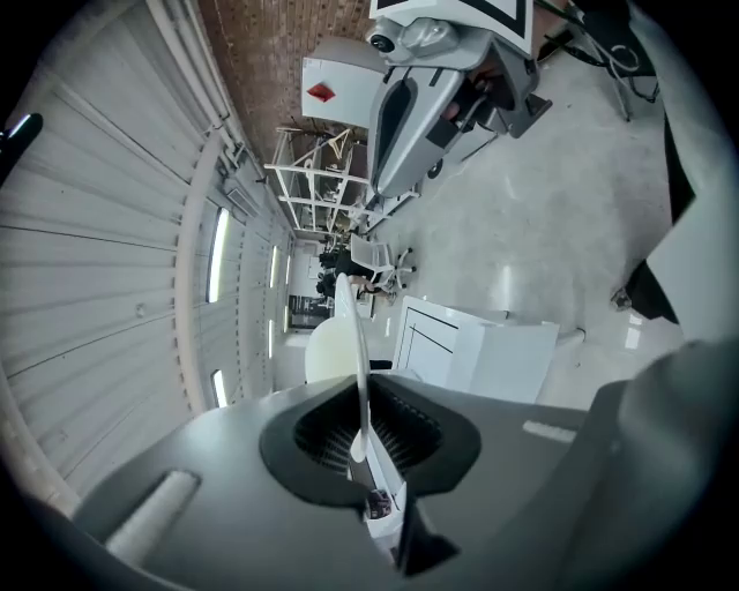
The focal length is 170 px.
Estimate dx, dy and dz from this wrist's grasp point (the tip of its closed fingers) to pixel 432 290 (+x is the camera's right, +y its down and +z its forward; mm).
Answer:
(718, -92, 1807)

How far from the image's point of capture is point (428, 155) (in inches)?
3.56

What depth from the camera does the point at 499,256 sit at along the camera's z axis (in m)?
1.12

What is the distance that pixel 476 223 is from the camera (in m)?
1.34

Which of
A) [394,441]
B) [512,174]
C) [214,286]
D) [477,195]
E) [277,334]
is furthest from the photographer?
[277,334]

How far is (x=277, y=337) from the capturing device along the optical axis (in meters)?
4.56

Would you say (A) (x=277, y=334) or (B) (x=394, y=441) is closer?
(B) (x=394, y=441)

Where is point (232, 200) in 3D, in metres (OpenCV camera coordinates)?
(-2.242, -1.547, 2.251)

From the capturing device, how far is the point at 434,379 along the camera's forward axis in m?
0.52

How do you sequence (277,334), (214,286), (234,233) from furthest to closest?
1. (277,334)
2. (234,233)
3. (214,286)

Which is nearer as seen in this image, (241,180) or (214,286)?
(214,286)

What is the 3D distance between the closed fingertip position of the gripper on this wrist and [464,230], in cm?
175.2

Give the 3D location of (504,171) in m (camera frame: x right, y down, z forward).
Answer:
(1.078, -0.976, 1.011)

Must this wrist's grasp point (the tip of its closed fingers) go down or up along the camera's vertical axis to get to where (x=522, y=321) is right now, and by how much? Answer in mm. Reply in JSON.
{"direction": "down", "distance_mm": 130}

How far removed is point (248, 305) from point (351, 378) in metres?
4.54

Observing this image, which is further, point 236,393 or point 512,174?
point 236,393

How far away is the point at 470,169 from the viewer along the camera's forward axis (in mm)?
1340

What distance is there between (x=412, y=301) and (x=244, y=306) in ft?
13.18

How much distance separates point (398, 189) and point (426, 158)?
0.03 m

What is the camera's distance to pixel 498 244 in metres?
1.13

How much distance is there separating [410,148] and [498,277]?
4.640 feet

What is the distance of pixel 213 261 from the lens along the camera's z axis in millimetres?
1694

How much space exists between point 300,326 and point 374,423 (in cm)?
512.0

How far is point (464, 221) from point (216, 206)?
3.24 metres

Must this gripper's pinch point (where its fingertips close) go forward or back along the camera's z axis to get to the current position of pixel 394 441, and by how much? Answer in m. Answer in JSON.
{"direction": "back", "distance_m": 0.030}

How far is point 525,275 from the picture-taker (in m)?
0.92

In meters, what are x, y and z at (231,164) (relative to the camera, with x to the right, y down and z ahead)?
(-2.024, -1.915, 1.825)
